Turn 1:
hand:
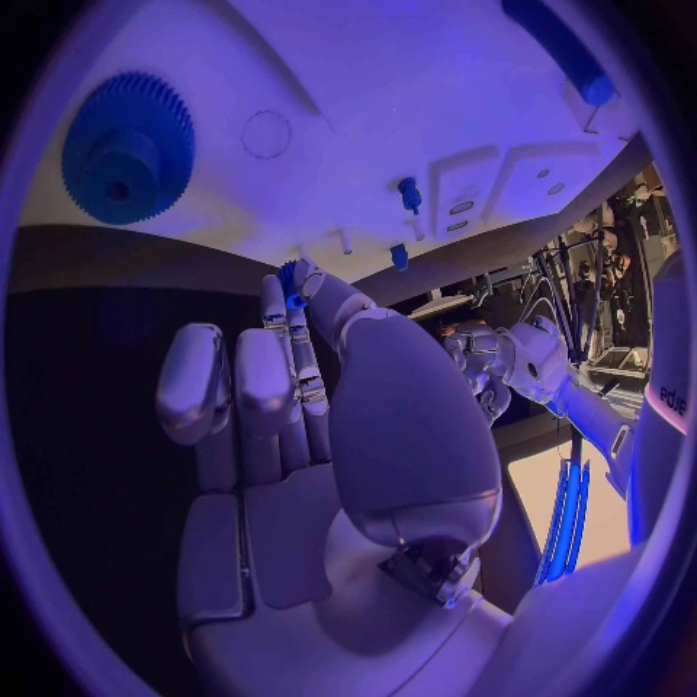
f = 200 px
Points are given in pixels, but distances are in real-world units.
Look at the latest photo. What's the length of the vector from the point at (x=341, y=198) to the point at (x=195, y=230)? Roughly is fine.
11 cm
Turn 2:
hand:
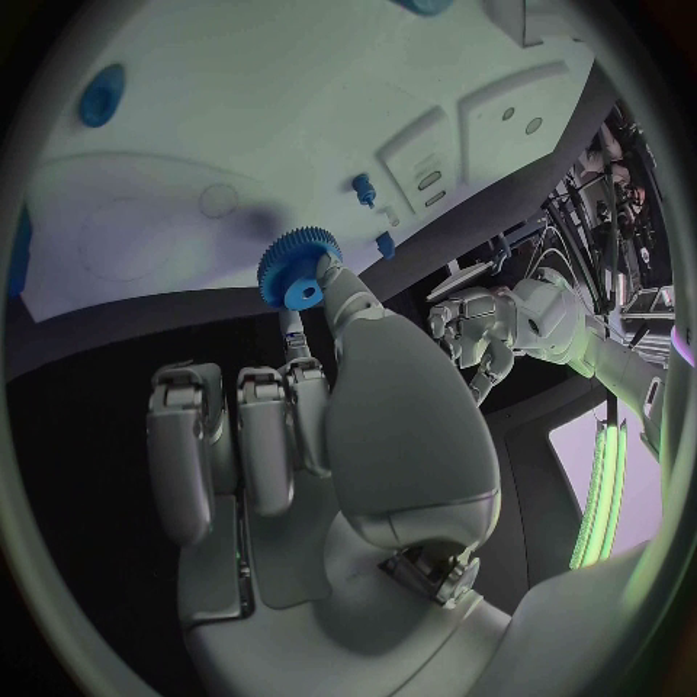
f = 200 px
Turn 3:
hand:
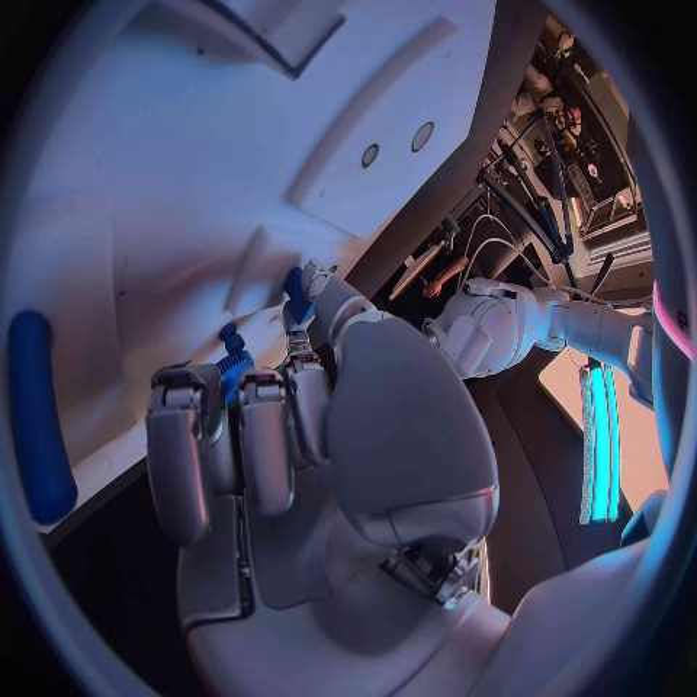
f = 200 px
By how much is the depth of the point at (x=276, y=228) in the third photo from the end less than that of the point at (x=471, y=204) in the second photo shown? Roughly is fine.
9 cm
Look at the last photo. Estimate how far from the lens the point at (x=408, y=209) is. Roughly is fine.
23 cm
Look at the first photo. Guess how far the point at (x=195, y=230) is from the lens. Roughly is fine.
11 cm
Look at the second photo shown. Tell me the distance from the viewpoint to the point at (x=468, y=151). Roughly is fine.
12 cm
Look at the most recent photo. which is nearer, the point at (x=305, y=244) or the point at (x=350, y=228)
the point at (x=305, y=244)
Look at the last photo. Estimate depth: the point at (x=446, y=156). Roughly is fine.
15 cm
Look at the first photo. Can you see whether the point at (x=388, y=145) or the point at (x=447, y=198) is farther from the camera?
the point at (x=447, y=198)
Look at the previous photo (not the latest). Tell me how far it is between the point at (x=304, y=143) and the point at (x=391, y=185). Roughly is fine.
9 cm
